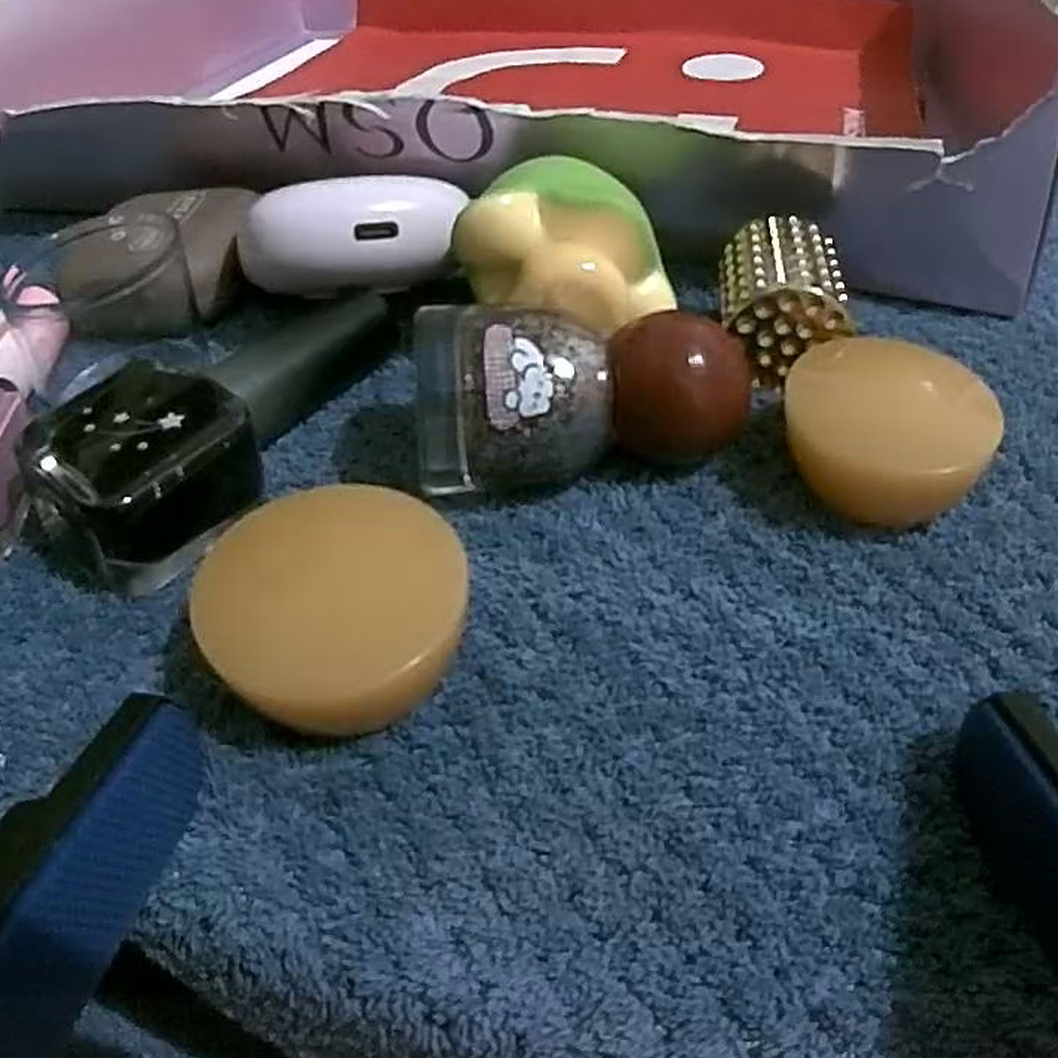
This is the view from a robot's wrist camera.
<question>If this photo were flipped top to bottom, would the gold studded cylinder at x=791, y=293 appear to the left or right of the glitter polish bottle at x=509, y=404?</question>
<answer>right</answer>
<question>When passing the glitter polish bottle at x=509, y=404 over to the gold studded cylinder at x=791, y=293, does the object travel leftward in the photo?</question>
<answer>no</answer>
